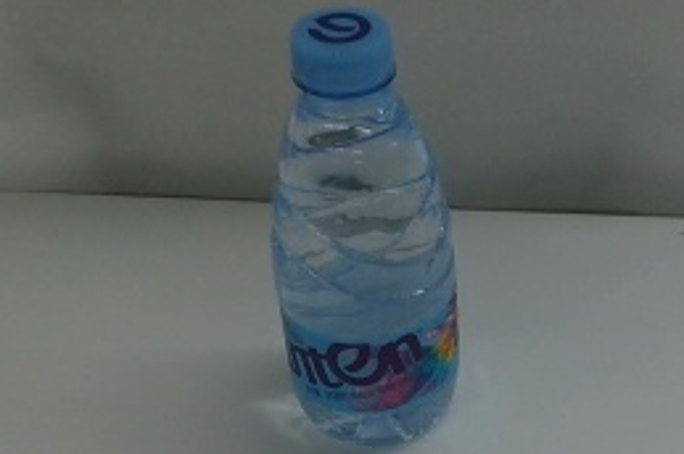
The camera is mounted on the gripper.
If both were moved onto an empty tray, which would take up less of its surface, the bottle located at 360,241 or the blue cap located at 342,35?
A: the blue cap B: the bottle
A
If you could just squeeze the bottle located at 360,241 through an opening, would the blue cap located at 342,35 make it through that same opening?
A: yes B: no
A
